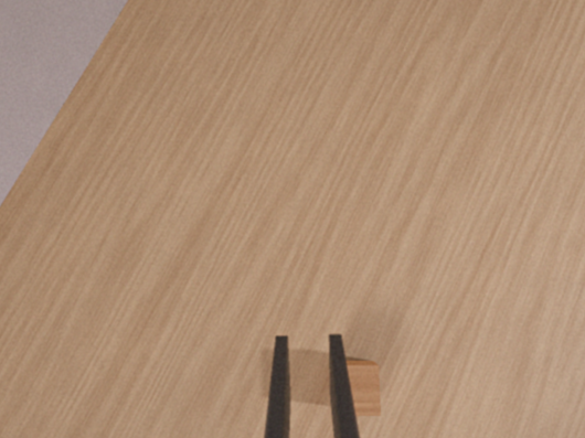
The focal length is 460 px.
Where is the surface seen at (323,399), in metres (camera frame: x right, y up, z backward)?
(0.027, -0.155, -0.396)

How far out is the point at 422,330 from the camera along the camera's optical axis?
1.322 feet

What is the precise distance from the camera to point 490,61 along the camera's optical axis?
0.450 metres

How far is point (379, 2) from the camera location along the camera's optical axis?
1.542ft

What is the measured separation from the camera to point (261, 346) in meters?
0.409

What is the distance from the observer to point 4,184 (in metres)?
1.340

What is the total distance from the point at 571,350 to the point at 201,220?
13.52 inches

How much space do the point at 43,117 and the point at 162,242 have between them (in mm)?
1168

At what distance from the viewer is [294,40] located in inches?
18.40

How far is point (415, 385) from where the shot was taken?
1.293ft

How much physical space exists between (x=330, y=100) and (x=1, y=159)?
4.143 ft

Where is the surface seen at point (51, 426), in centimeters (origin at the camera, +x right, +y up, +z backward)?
(-20.9, -18.0, -40.6)

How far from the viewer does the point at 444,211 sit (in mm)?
423

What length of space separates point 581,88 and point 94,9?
1435mm

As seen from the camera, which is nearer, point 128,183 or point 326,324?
point 326,324
